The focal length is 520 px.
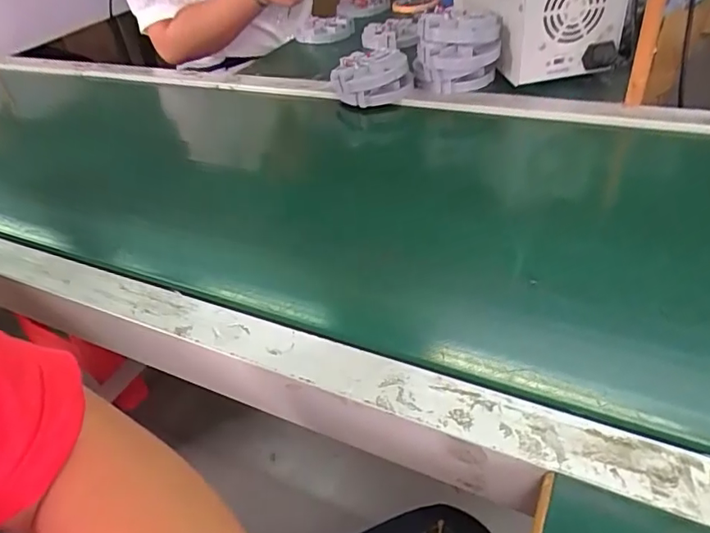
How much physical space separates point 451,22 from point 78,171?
99.8 cm

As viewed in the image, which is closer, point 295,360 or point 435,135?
point 295,360

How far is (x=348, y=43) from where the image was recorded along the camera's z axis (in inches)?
38.13

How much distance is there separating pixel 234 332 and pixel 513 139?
505 millimetres

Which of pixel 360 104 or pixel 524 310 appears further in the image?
pixel 524 310

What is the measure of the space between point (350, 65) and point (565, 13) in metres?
0.268

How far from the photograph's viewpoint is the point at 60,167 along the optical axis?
1265mm

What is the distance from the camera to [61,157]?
1238 millimetres

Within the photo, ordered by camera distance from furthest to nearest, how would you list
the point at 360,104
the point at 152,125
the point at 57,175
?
the point at 57,175
the point at 152,125
the point at 360,104

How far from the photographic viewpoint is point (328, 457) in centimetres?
114.4

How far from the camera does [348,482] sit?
3.696ft

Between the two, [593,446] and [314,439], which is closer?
[593,446]

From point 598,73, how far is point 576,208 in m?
0.247

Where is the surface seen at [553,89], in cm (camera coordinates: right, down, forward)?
(26.3, -23.3, 68.8)

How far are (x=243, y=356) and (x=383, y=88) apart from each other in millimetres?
439

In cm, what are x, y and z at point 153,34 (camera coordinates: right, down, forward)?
(-43.0, -49.5, 111.3)

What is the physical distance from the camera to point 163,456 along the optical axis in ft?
0.911

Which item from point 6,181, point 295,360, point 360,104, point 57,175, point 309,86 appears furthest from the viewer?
point 6,181

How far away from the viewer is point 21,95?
1.133 m

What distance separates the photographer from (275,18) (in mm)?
1108

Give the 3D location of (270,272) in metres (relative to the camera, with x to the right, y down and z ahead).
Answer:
(-0.206, 0.015, 1.280)

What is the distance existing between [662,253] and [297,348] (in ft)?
2.689

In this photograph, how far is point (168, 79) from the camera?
0.914 metres
